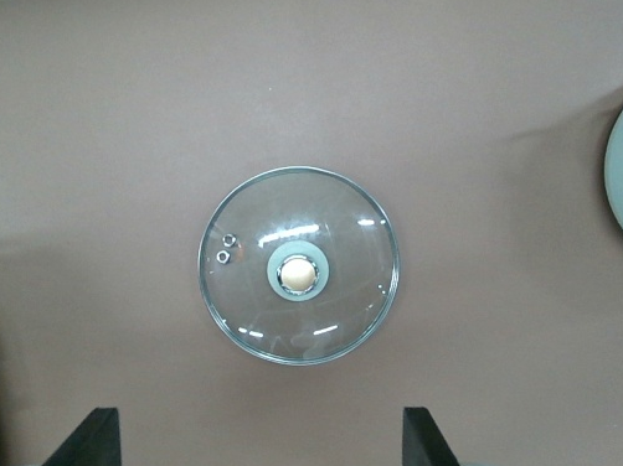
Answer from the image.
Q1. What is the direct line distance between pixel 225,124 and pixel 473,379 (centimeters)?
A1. They're about 43.2 cm apart.

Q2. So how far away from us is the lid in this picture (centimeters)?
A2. About 57.8 cm from the camera.

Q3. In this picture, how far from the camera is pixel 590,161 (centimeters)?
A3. 58.5 cm or so.

